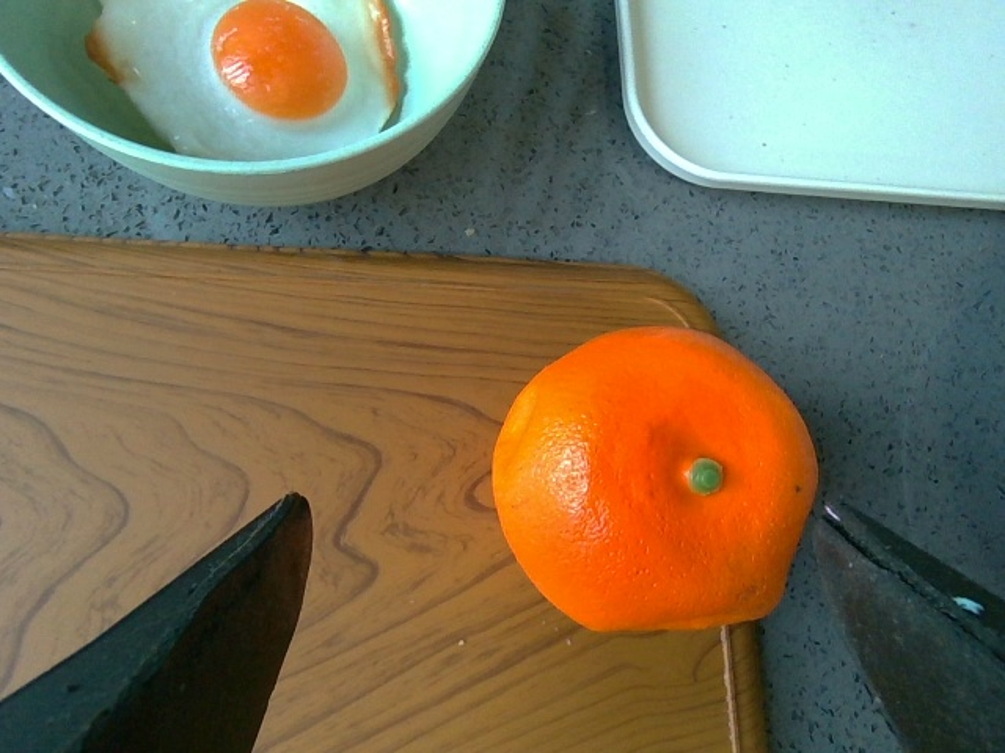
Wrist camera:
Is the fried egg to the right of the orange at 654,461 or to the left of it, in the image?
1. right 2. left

2. left

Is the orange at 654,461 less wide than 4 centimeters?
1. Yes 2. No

2. No

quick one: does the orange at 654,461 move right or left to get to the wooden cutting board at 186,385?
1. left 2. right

1. left

